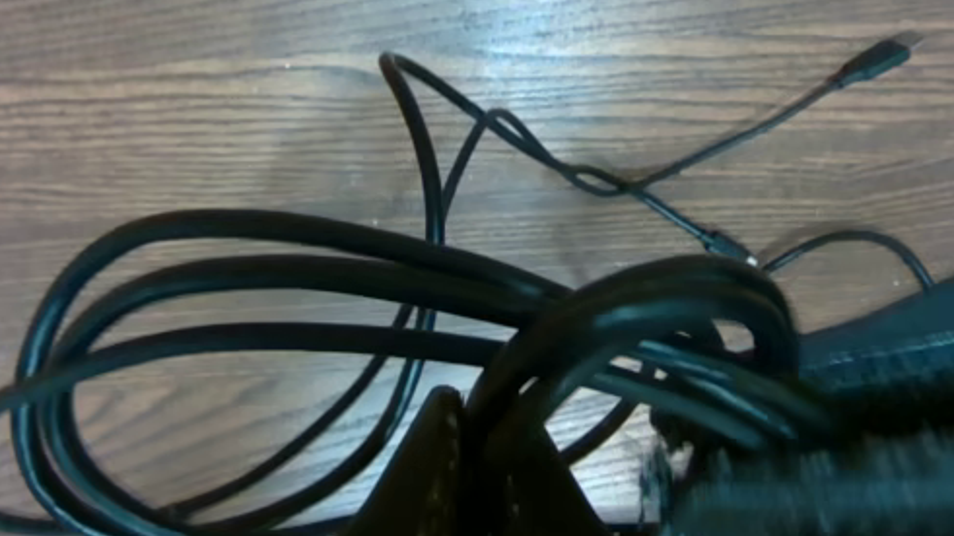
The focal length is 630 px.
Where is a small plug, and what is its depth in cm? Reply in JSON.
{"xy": [886, 53], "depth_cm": 32.7}
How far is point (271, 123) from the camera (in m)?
0.310
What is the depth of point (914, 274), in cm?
34.8
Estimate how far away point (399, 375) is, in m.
0.331
